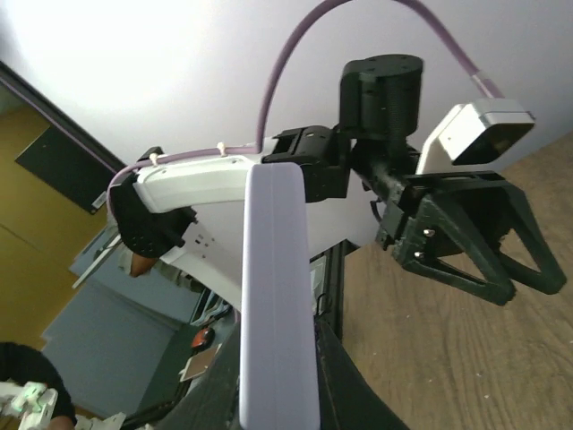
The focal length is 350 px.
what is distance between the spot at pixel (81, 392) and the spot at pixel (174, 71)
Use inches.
Roughly 127.8 inches in a straight line.
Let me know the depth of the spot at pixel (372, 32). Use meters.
0.594 meters, roughly.
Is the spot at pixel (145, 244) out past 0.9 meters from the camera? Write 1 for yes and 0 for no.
0
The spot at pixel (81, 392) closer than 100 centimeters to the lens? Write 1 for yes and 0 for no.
0
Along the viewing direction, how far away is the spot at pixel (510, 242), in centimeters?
I'd say 50.9 centimeters.
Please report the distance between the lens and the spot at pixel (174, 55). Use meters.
The depth is 0.663 meters.
